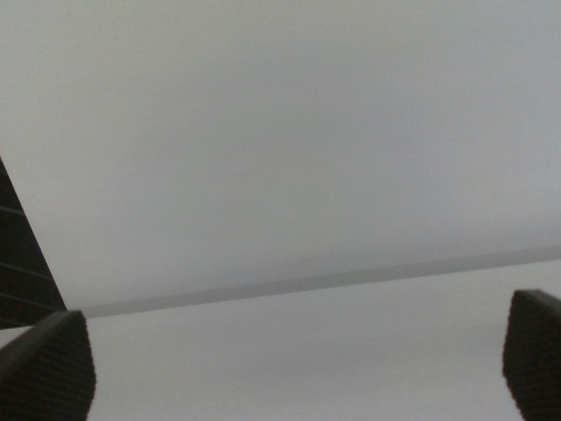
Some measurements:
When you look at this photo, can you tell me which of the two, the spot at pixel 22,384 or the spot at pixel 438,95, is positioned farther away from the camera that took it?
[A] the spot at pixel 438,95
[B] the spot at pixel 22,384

[A]

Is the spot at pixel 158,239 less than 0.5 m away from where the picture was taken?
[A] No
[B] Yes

[A]

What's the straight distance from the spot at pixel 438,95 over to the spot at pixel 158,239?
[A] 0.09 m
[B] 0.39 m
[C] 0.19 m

[B]

